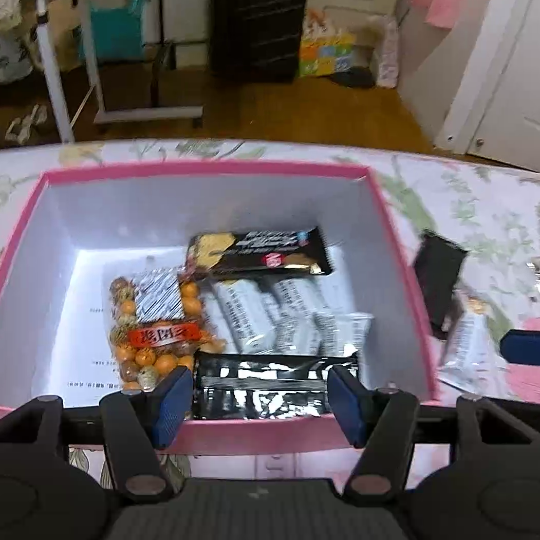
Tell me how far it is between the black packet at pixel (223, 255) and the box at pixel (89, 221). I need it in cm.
about 13.3 cm
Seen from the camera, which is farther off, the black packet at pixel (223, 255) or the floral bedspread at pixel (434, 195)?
the floral bedspread
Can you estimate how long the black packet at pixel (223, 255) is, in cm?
about 12.6 cm
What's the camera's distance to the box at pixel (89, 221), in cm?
about 33.6 cm
